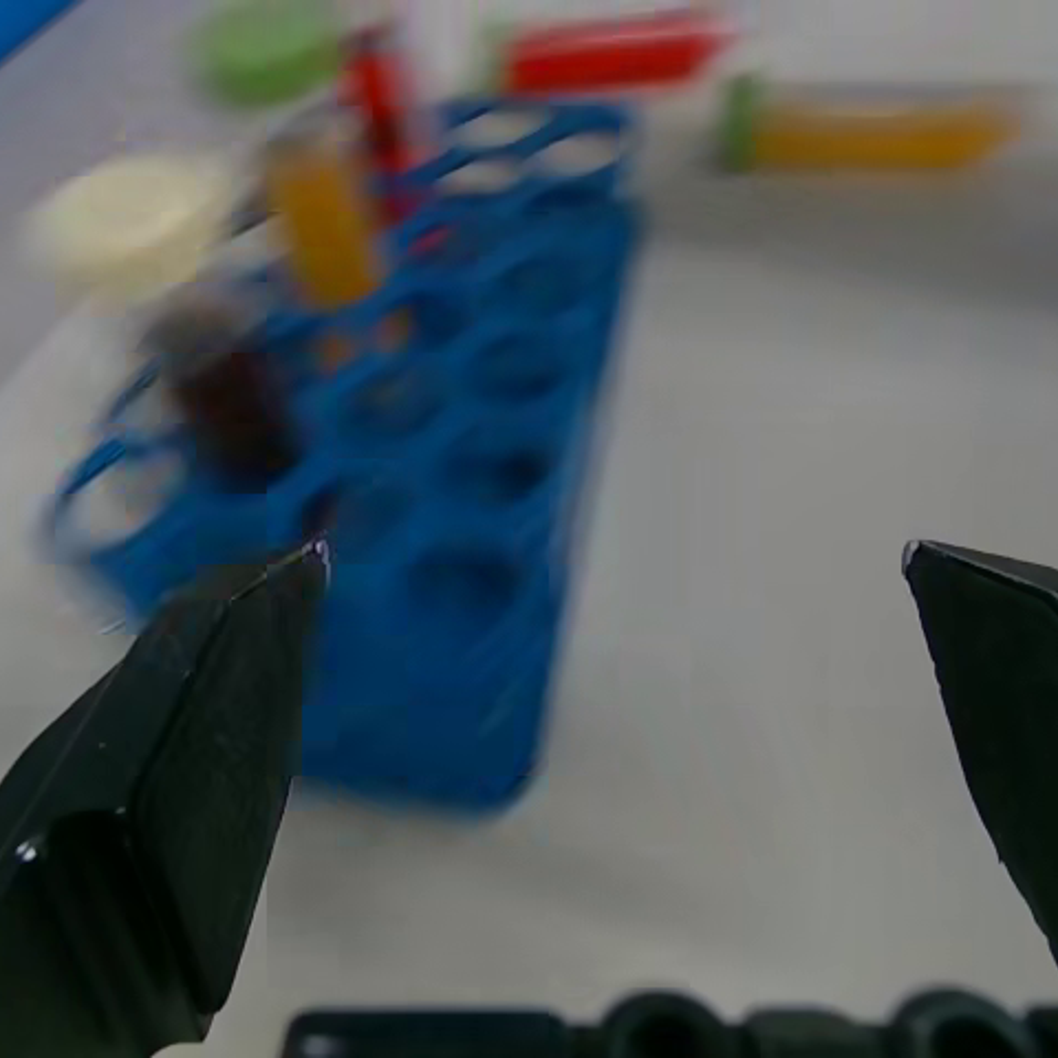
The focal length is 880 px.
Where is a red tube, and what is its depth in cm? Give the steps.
Pixel: (664, 49)
Edge pixels: (503, 66), (725, 42)
Size in the image = √((725 − 503)² + (66 − 42)²) = 223 px
Actual size ≈ 10.4 cm
Depth = focal length × actual size ÷ size in the image = 880 × 10.4 ÷ 223 = 41.0 cm
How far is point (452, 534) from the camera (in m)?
0.201
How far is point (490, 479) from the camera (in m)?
0.216
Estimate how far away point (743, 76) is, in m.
0.383
